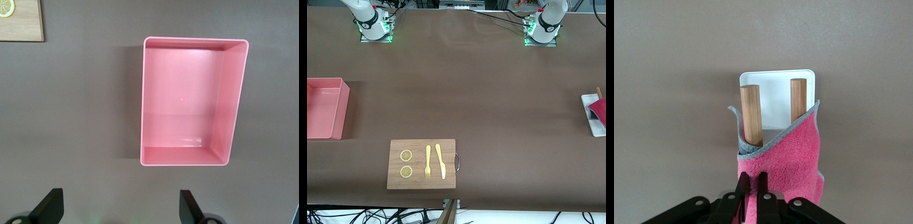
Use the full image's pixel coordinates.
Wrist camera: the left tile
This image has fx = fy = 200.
<question>do i go right to grab the bin at (x=235, y=100)? Yes or no?</question>
<answer>yes</answer>
<question>Up or down, going by the wrist camera, to point the end effector at the bin at (x=235, y=100)?</question>
<answer>up</answer>
<question>Along the line the hand is pointing, how far ahead of the fingertips does the bin at (x=235, y=100) lie?</question>
<answer>13.5 inches</answer>
